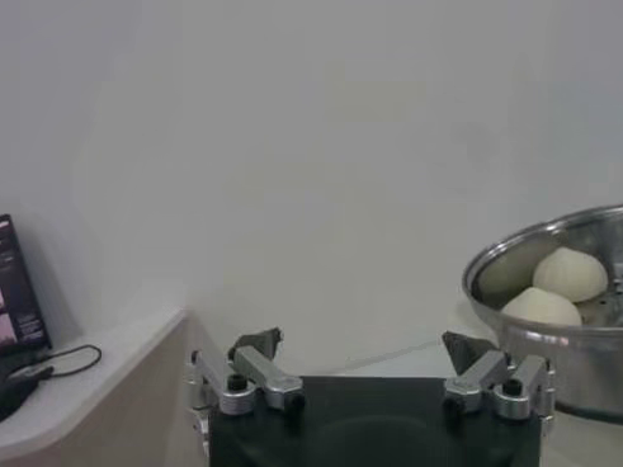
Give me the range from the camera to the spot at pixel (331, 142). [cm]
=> 69.9
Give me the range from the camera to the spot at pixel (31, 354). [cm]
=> 76.1
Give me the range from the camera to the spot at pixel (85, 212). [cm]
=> 77.8
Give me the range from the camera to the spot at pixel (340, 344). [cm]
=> 76.4
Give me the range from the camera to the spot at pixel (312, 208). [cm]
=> 72.4
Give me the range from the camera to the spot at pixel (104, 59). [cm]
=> 72.4
